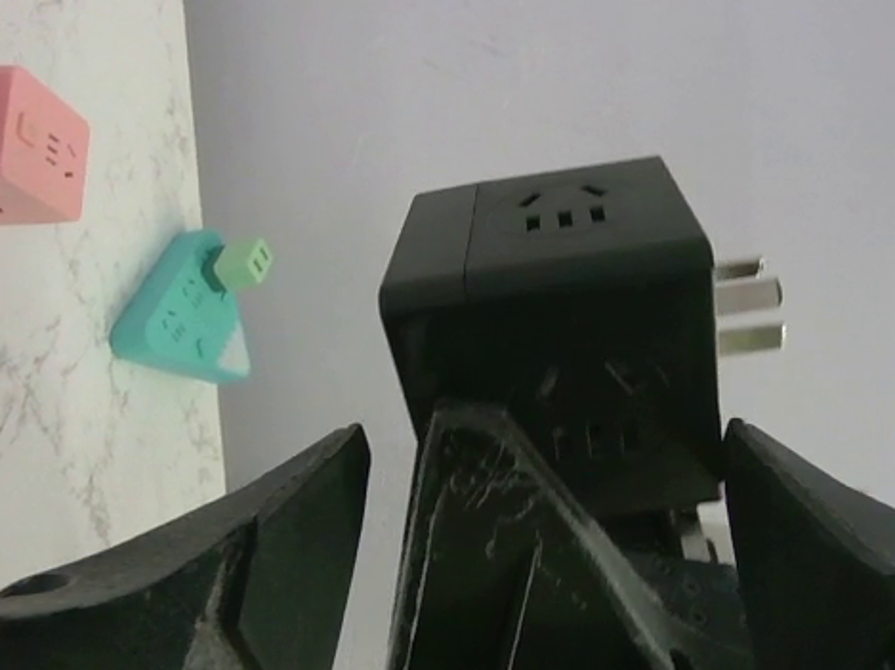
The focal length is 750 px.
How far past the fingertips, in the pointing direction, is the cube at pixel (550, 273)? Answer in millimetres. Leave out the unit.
11

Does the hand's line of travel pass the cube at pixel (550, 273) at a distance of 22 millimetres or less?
No

